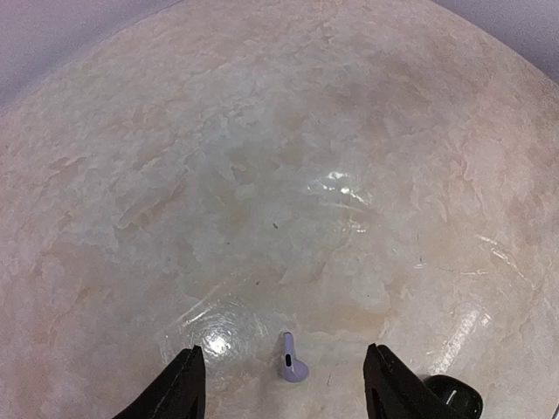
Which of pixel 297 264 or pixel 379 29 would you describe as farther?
pixel 379 29

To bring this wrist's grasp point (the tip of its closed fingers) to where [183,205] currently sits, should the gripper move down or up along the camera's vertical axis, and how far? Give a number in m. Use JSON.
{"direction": "up", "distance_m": 0.054}

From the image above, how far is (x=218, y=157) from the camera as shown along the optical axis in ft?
0.847

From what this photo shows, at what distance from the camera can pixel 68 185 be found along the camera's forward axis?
24.5 centimetres

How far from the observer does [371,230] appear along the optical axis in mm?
228

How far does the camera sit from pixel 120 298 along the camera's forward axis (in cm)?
20.0

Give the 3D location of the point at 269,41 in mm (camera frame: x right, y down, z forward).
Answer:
(-14, -210, 346)

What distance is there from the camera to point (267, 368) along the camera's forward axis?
181 millimetres

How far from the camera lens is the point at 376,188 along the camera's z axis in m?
0.246

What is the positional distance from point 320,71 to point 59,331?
1.164ft

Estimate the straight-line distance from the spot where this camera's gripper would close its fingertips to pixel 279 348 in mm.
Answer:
102

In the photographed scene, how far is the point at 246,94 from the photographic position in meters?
0.297

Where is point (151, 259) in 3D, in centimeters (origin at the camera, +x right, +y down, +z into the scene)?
(-9.6, 3.7, 21.5)

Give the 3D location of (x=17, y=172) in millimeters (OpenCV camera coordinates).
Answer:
(-291, -42, 254)

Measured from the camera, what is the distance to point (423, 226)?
0.754 feet

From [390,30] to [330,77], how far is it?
0.549ft

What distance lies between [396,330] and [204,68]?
0.322 metres

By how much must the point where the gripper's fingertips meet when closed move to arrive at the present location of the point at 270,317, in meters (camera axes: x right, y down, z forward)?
(-0.008, 0.021, 0.103)

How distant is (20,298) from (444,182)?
0.390 meters

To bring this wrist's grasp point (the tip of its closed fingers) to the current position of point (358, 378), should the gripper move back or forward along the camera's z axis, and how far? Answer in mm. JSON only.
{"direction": "forward", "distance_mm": 84}

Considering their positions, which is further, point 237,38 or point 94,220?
point 237,38

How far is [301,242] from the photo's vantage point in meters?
0.223

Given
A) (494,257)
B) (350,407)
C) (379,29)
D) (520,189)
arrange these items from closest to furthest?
(350,407), (494,257), (520,189), (379,29)

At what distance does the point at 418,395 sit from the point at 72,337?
233 millimetres

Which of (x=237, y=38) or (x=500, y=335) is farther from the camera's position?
(x=237, y=38)

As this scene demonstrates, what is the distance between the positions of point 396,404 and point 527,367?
21.5 centimetres

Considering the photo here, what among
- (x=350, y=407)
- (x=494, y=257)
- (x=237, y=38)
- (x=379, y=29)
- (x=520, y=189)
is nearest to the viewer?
(x=350, y=407)
